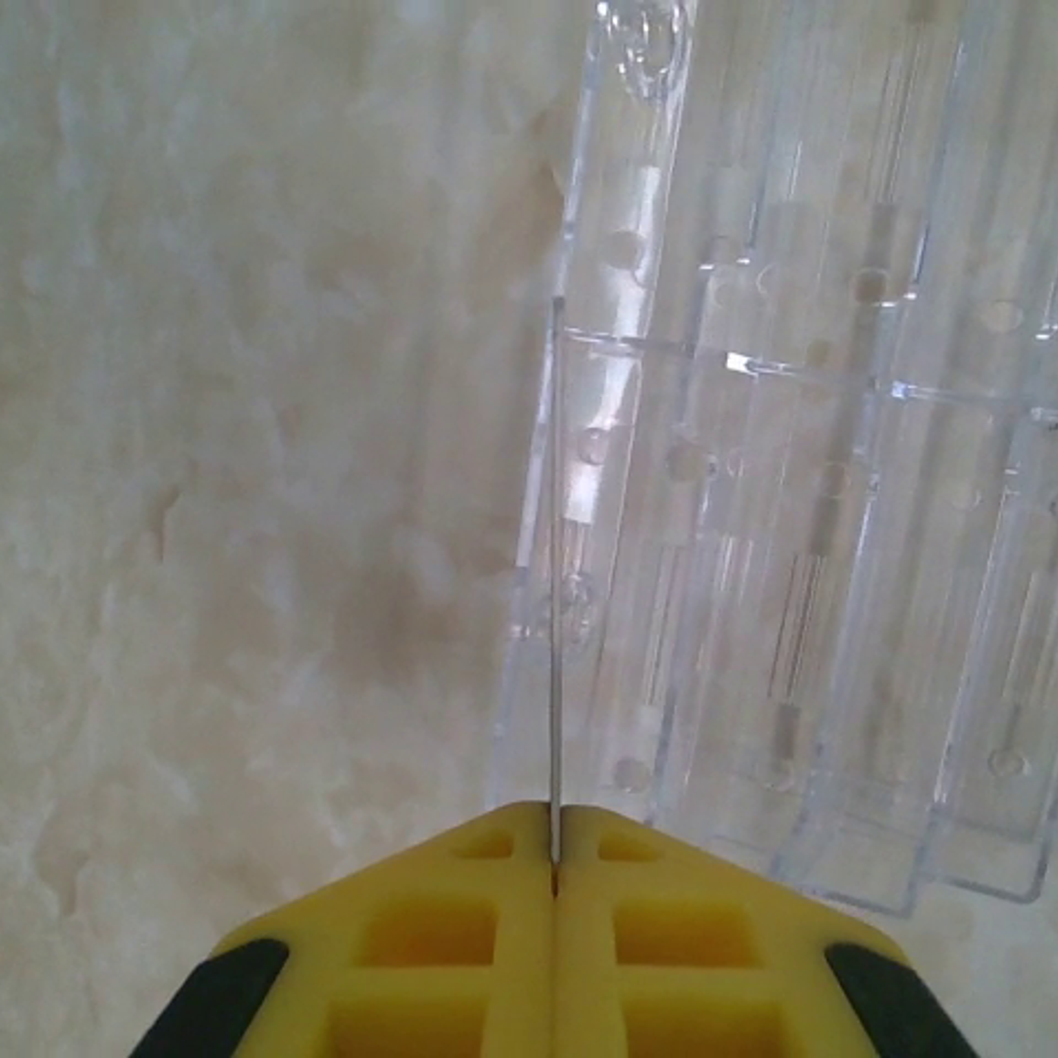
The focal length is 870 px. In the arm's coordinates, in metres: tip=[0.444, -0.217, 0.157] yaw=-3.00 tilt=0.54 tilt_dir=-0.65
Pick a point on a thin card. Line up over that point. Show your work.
Thin card: pixel (554, 552)
Going straight down, the gripper lands at: (770, 632)
Gap right in the image ≈ -0.058 m
Gap up in the image ≈ 0.018 m
Image right, in the arm's axes = (cos(yaw), sin(yaw)) = (cos(-3.00), sin(-3.00)) = (-0.990, -0.141)
Image up, in the arm's axes = (-sin(yaw), cos(yaw)) = (0.141, -0.990)
Move = gap right × image right + gap up × image up = -0.058 × (-0.990, -0.141) + 0.018 × (0.141, -0.990) = (0.060, -0.010) m
New position = tip + move = (0.444, -0.217) + (0.060, -0.010) = (0.504, -0.227) m
Length of the move = √(0.060² + (-0.010)²) = 0.061 m
Already lined up (within 0.02 m)? 0.061 ≥ 0.02, so no
